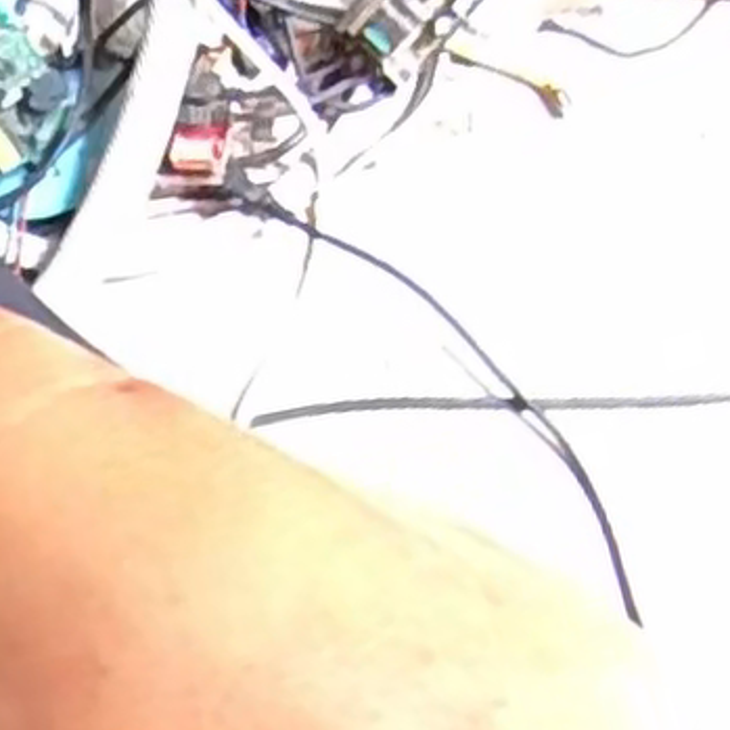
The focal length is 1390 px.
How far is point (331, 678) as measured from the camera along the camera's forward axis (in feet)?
0.49

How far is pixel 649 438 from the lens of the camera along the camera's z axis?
849 millimetres

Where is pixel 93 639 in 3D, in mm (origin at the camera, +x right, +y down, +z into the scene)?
(-28, 28, 146)

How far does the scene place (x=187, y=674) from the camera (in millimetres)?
145

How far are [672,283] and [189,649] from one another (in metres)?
0.77

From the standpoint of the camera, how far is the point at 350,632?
152 mm

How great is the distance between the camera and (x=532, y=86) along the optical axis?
923 mm

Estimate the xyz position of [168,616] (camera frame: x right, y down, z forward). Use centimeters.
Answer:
(-2.1, 2.6, 14.7)

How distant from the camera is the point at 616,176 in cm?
91.0

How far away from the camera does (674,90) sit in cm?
94.3

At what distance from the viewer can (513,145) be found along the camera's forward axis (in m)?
0.91

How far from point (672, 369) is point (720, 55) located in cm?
24.4

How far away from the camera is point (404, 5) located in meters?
0.86

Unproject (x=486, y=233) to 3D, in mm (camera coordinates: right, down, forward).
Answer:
(78, -85, 896)
